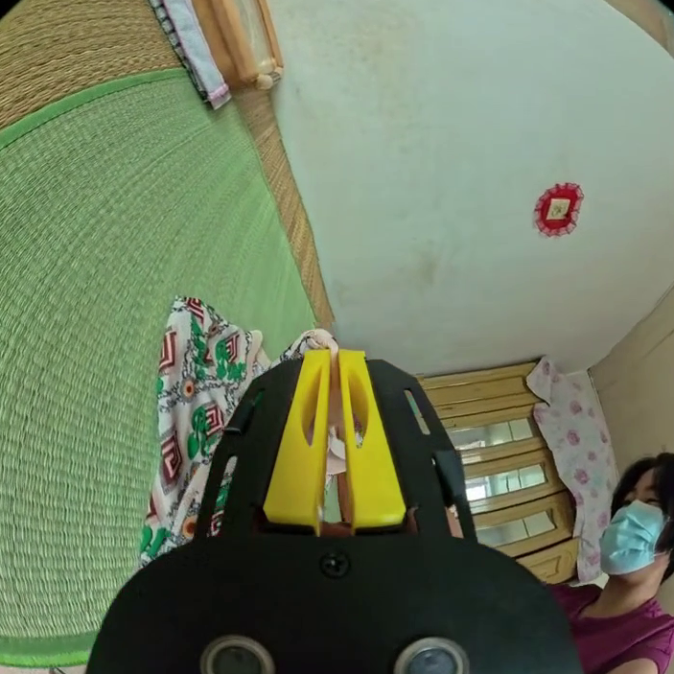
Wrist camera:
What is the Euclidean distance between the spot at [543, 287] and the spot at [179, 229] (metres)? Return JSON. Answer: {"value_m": 2.128}
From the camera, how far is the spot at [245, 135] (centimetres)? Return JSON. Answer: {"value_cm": 60.1}
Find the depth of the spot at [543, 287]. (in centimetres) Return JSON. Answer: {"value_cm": 159.1}
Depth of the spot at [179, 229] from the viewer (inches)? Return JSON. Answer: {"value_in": 13.9}
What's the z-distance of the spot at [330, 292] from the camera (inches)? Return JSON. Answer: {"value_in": 66.3}
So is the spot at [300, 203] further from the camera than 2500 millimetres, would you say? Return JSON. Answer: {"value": false}
